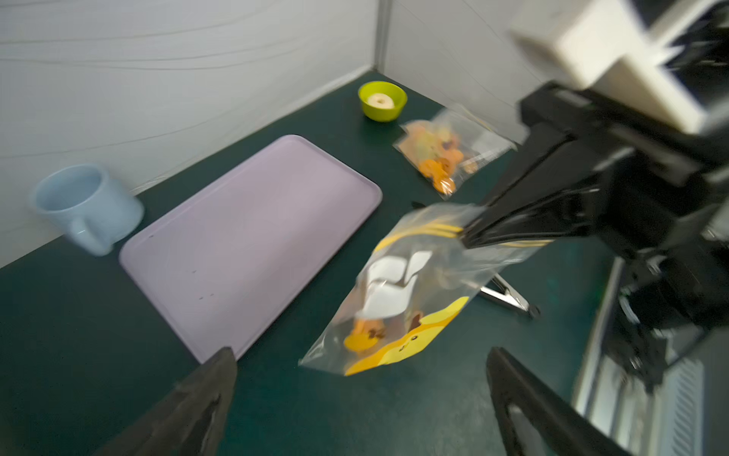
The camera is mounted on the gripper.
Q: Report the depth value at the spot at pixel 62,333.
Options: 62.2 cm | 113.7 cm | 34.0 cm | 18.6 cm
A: 34.0 cm
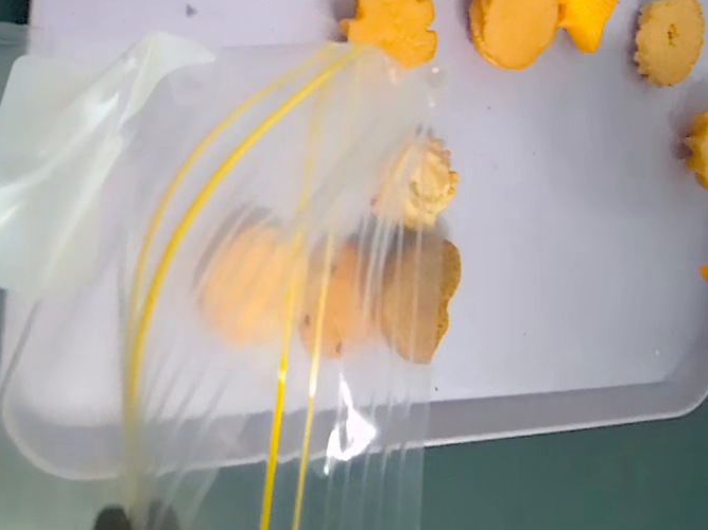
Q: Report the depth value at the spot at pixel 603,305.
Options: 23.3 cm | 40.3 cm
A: 40.3 cm
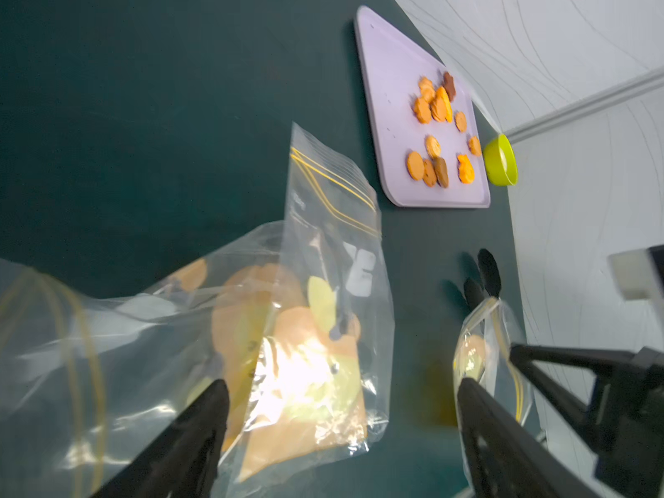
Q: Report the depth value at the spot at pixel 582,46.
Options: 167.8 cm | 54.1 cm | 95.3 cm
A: 54.1 cm
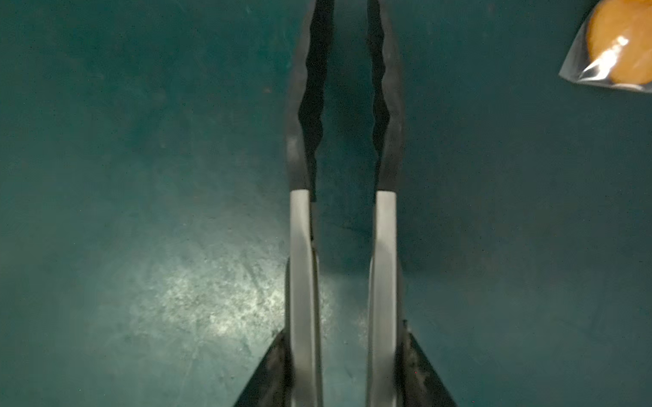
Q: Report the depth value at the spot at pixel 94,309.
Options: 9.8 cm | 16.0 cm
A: 16.0 cm
